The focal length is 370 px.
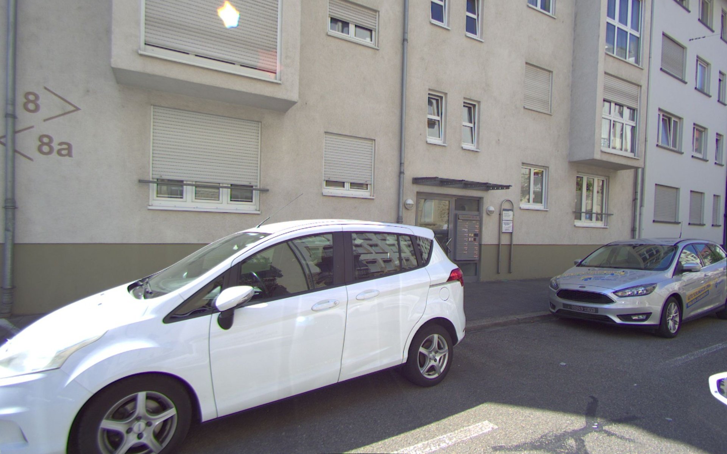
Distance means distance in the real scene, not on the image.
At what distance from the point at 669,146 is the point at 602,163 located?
6.10 m

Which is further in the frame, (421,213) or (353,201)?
(421,213)

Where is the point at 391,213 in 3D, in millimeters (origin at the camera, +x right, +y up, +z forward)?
(579, 368, 8633)

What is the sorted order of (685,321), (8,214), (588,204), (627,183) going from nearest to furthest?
1. (8,214)
2. (685,321)
3. (588,204)
4. (627,183)

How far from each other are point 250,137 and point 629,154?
11.8m

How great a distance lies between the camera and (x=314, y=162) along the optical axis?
769 centimetres

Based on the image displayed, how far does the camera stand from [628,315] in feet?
18.0

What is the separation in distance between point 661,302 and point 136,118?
8.70 meters

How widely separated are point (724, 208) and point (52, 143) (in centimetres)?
2566

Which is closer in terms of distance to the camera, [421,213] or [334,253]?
[334,253]

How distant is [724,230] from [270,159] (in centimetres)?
2251

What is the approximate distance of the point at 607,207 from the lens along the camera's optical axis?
42.4 ft

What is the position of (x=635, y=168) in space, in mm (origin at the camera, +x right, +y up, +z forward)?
(9918, 2165, 13733)

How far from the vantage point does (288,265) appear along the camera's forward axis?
411 cm

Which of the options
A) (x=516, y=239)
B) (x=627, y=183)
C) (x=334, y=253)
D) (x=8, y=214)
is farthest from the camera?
(x=627, y=183)

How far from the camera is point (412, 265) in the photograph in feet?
11.4

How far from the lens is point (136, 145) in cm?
616

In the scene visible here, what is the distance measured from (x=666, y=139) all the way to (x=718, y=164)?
523cm

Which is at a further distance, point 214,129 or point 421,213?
point 421,213

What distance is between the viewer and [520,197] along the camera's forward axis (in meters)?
11.0

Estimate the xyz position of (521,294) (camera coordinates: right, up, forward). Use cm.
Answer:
(349, -140, 838)

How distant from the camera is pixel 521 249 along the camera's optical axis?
10.9 meters

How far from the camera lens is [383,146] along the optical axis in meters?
8.48
